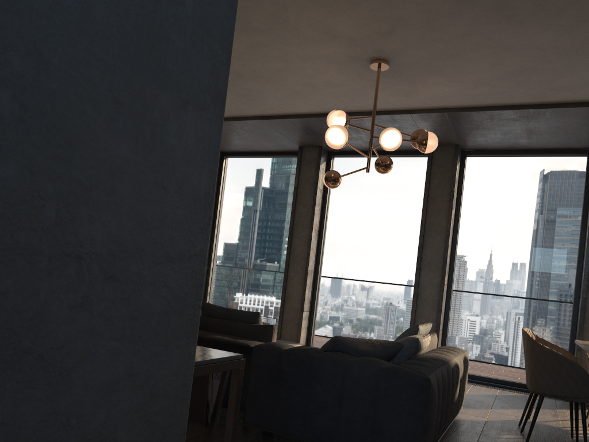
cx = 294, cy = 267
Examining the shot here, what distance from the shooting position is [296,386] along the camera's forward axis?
3.05 m

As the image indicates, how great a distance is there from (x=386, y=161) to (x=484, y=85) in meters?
1.13

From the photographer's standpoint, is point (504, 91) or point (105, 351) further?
point (504, 91)

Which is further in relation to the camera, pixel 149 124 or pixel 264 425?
pixel 264 425

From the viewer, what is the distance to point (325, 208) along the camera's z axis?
7541mm

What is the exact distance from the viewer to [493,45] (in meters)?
4.05

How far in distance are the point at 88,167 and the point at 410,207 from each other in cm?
675

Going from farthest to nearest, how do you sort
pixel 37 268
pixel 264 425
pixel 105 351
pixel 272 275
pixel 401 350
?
pixel 272 275, pixel 401 350, pixel 264 425, pixel 105 351, pixel 37 268

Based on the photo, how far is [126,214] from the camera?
0.65 m

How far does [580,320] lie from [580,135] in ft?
6.85

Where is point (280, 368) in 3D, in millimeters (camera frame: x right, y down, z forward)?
(-83, 621, 3124)

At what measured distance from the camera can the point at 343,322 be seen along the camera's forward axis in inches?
289

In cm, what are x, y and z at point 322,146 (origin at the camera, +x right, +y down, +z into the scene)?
(41, -175, 736)

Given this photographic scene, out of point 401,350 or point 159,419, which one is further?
point 401,350

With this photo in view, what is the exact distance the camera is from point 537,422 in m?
4.58

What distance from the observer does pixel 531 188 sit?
6413mm

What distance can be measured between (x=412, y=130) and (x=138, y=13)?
5.95m

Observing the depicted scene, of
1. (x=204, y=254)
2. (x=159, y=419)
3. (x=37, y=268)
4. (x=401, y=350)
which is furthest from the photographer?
(x=401, y=350)

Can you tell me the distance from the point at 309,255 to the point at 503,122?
9.99 ft

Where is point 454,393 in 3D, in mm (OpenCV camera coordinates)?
(1136, 899, 3617)

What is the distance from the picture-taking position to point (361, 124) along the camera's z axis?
6176mm

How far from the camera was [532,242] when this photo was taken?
6358 mm

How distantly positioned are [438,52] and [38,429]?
4465 millimetres
